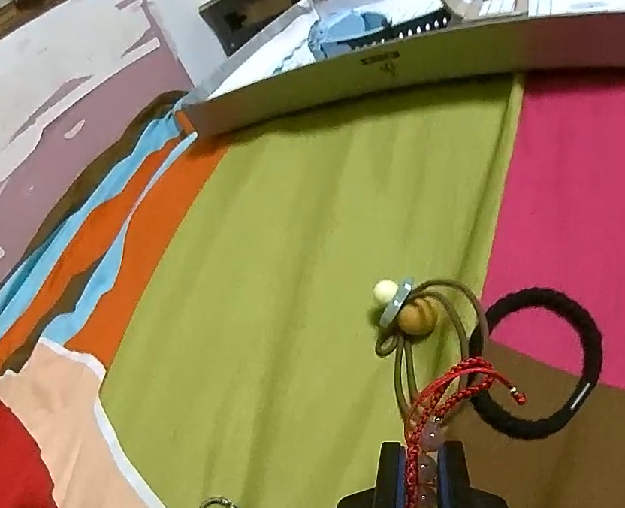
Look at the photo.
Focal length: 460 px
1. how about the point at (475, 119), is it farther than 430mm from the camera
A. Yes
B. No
B
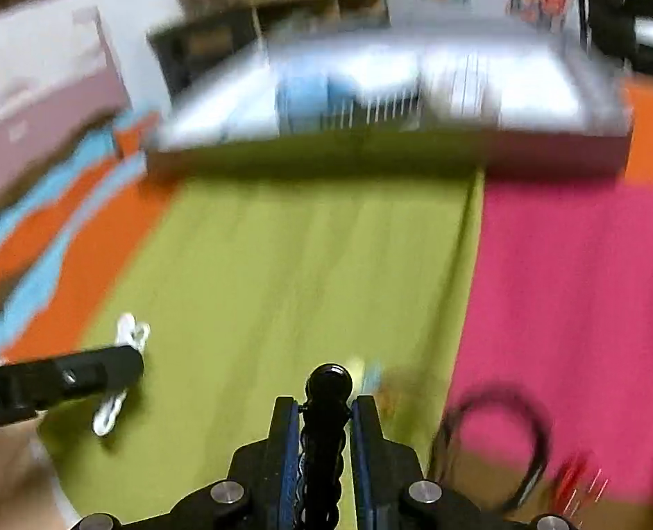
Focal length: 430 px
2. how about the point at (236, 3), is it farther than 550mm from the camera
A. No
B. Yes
B
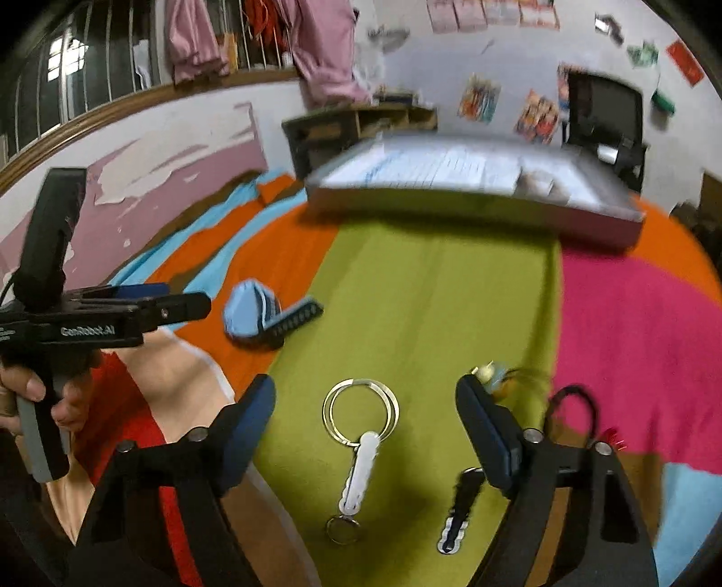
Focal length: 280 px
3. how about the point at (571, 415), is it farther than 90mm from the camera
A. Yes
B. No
A
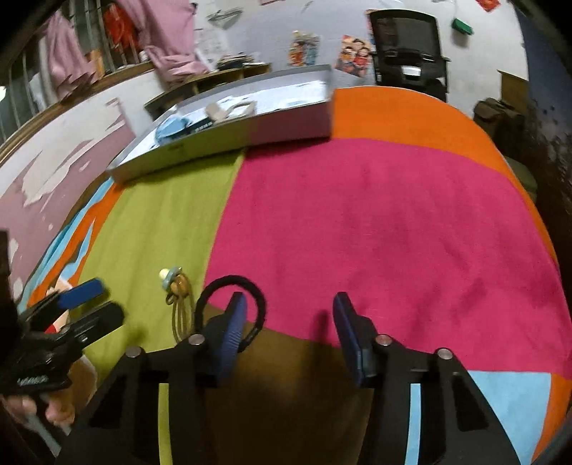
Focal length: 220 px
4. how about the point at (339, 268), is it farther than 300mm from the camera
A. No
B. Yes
A
